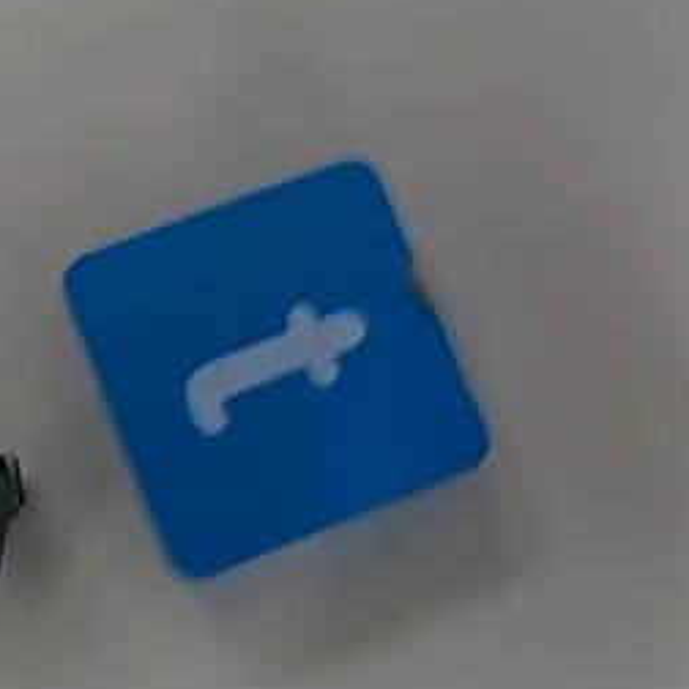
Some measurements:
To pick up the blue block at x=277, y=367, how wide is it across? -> 3.0 cm
